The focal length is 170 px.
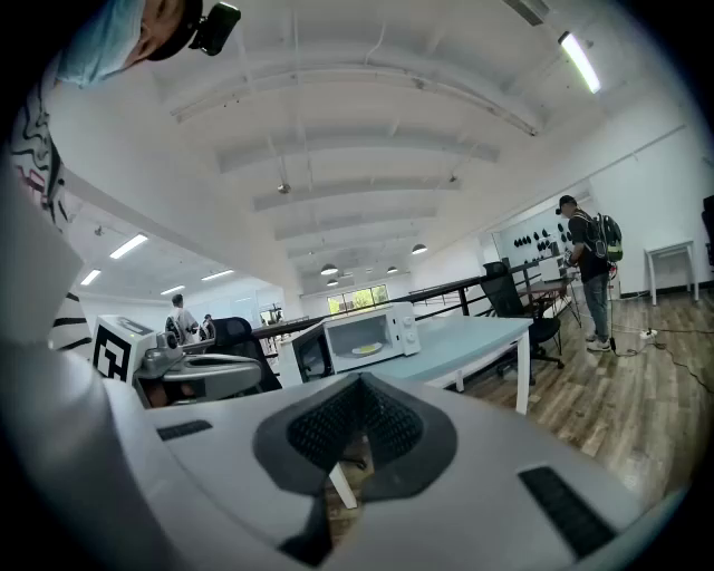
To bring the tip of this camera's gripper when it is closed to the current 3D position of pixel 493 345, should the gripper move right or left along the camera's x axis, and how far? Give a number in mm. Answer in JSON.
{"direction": "right", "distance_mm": 618}

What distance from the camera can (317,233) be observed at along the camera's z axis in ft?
15.748

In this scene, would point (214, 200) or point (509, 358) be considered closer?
point (509, 358)

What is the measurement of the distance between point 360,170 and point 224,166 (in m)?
2.551

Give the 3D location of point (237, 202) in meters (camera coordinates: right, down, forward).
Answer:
(-2.463, -1.725, 2.721)

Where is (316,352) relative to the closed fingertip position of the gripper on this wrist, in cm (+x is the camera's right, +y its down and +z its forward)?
(-16.1, 19.7, 50.8)

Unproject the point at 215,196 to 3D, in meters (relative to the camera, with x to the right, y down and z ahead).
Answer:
(-2.375, -1.511, 2.069)

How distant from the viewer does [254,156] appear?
1995 mm

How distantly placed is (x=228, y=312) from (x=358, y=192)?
5.036 meters

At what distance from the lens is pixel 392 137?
235.6 cm

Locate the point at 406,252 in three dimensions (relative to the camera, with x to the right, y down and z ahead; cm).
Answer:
(184.4, -140.9, 642.8)

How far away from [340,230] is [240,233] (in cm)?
283.1

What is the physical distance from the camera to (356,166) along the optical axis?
9.830 feet

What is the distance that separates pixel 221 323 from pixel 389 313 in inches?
37.48

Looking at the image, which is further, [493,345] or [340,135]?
[340,135]

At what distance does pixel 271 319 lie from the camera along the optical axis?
496.1 cm

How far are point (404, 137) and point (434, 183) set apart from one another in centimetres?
191.8

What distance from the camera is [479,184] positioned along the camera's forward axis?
384.5 cm

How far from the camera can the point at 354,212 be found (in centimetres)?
447.9

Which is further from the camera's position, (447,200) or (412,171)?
(447,200)

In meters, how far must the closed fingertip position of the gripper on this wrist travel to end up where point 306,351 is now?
0.424

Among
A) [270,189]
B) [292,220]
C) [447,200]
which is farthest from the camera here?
[447,200]

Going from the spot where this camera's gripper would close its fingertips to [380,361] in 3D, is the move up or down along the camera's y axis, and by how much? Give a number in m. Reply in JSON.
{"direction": "down", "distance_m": 0.302}

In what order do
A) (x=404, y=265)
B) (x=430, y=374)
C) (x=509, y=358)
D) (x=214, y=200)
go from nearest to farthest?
(x=430, y=374), (x=509, y=358), (x=214, y=200), (x=404, y=265)

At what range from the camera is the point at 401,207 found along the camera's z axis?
472.0 cm

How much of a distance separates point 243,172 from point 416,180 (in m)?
3.859

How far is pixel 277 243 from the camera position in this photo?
185.23 inches
